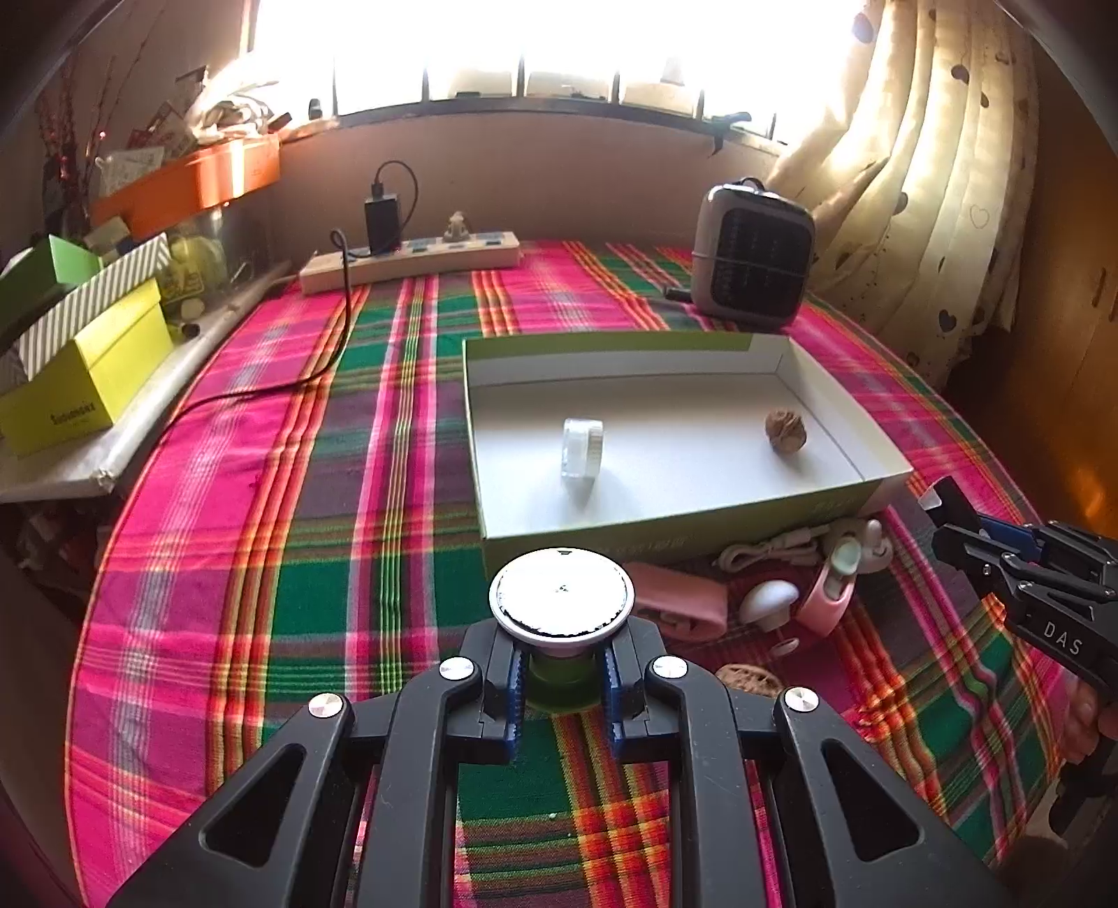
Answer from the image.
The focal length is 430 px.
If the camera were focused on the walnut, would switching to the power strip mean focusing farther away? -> yes
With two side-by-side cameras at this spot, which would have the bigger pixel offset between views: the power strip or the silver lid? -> the silver lid
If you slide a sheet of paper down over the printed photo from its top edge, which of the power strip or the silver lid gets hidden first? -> the power strip
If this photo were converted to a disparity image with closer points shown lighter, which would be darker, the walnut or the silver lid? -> the walnut
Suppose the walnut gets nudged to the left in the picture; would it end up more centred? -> yes
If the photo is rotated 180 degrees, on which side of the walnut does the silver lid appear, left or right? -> right
